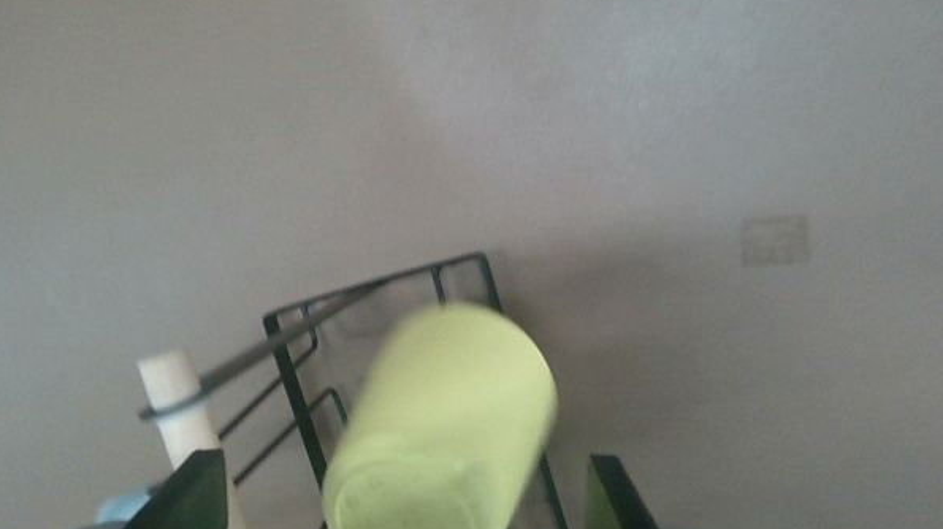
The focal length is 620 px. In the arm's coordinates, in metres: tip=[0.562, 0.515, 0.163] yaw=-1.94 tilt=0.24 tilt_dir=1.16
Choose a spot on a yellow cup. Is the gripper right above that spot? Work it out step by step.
Yellow cup: at (442, 441)
Spot straight below the gripper: (432, 436)
Gap right in the picture ≈ 0.003 m
Gap up in the picture ≈ -0.002 m
Picture right, in the arm's axes = (cos(yaw), sin(yaw)) = (cos(-1.94), sin(-1.94)) = (-0.361, -0.933)
Picture up, in the arm's axes = (-sin(yaw), cos(yaw)) = (0.933, -0.361)
Move = gap right · picture right + gap up · picture up = 0.003 · (-0.361, -0.933) + (-0.002) · (0.933, -0.361) = (-0.003, -0.002) m
Goal = tip + move = (0.562, 0.515) + (-0.003, -0.002) = (0.559, 0.513) m
Length of the move = √((-0.003)² + (-0.002)²) = 0.004 m
Lined up (within 0.02 m)? 0.004 < 0.02, so yes
